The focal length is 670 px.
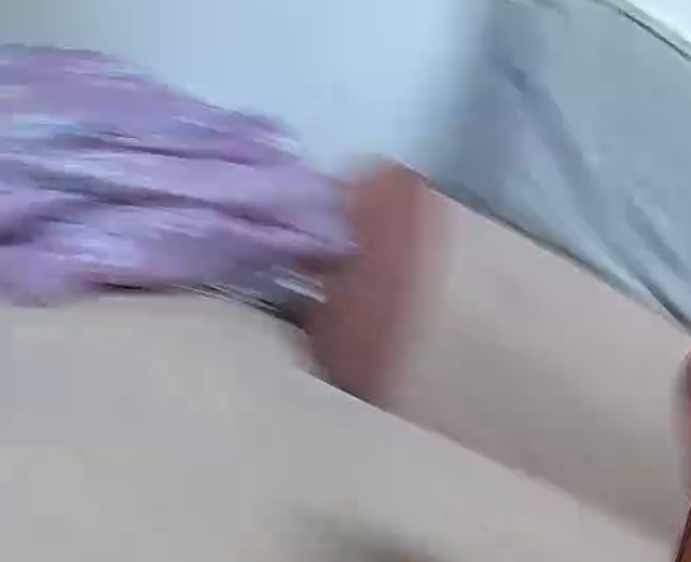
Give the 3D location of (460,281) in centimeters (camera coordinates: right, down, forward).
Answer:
(12.8, -0.4, 73.0)

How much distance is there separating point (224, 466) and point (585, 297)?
510 millimetres

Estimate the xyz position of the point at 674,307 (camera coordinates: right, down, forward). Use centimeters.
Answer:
(47.5, 0.6, 86.5)

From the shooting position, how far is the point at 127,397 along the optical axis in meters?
0.477

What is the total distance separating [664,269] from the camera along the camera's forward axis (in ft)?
2.832

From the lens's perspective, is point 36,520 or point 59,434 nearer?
point 36,520

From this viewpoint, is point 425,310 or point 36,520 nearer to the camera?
point 36,520

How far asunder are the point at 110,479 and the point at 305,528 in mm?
137

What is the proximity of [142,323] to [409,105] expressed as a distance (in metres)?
0.549

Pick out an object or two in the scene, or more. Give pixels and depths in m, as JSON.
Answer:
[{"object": "crumpled purple garment", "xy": [108, 186], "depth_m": 0.621}]

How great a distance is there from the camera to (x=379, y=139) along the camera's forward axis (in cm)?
96.3

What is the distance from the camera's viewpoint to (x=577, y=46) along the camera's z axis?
2.751 feet

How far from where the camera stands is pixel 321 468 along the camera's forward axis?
1.664 ft

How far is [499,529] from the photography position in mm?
552

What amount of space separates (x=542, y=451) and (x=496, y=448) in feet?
0.189

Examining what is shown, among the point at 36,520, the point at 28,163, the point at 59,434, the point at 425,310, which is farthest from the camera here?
the point at 425,310

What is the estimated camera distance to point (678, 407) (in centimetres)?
73.6

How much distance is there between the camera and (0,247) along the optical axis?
559mm
